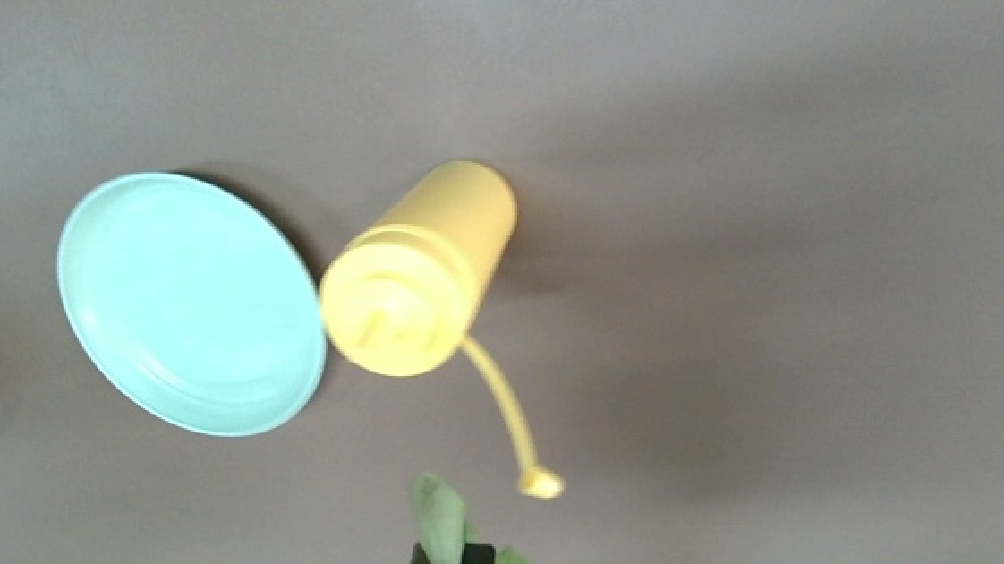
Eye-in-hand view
**Please tell me whether the yellow squeeze bottle at 419,271 or the mint-green plate at 194,305 is farther from the camera.**
The mint-green plate is further away.

**please estimate depth for the ruffled green lettuce leaf at 441,520**
Depth: 156 mm.

**Is the breadth of the mint-green plate at 194,305 smaller than 110 mm? Return a boolean.**
false

**how far is it the ruffled green lettuce leaf at 441,520 to the mint-green plate at 194,305**
Somewhere around 406 mm.

